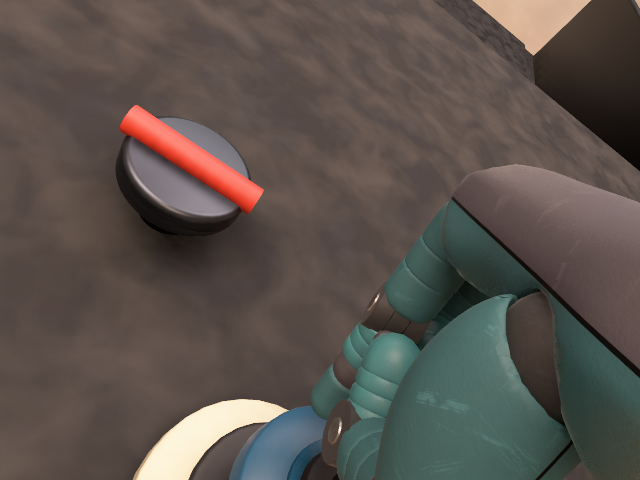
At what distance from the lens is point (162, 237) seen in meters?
0.28

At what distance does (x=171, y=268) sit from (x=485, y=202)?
202mm

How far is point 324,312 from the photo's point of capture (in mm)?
313

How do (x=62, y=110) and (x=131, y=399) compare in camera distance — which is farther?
(x=62, y=110)

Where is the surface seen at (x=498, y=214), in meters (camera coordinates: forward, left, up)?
(0.101, -0.036, 0.005)

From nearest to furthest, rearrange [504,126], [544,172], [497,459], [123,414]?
[497,459], [544,172], [123,414], [504,126]

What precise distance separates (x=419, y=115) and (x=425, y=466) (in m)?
0.48

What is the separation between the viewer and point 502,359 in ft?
0.25

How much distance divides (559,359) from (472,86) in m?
0.63

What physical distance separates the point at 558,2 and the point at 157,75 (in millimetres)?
3637

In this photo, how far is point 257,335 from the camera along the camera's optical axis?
0.28 metres

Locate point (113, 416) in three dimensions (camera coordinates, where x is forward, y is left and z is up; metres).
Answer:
(0.219, 0.089, -0.076)

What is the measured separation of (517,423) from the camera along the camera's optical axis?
75 mm

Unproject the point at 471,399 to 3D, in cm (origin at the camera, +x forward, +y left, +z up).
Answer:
(7.9, -2.4, -2.5)

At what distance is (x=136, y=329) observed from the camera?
9.63 inches

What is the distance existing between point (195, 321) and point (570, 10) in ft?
12.38

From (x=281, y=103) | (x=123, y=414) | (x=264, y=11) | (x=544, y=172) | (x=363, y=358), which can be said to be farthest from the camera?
(x=264, y=11)

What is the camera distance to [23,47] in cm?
30.0

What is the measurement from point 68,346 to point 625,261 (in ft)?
0.73

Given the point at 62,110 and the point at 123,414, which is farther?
the point at 62,110

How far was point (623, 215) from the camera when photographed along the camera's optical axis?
7.9cm

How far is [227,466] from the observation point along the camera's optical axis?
0.20 meters
